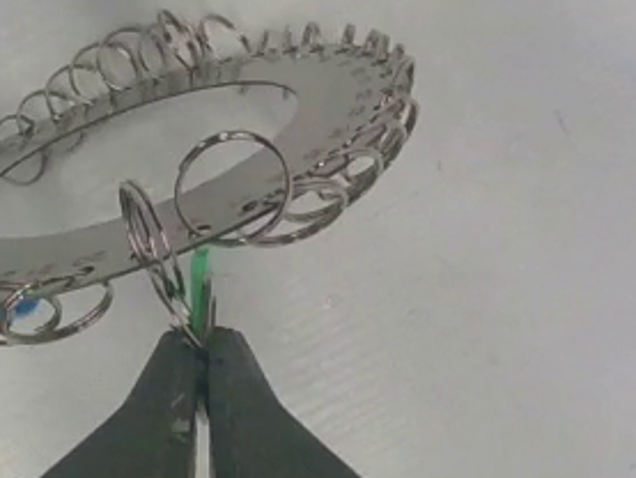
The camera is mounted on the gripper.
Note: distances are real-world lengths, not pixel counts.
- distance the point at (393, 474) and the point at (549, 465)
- 0.051 metres
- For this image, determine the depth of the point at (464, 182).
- 0.298 metres
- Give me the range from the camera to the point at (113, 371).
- 0.278 metres
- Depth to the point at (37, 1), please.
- 0.279 metres
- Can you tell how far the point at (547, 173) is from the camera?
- 0.303 metres
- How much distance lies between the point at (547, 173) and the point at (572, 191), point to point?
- 0.010 metres
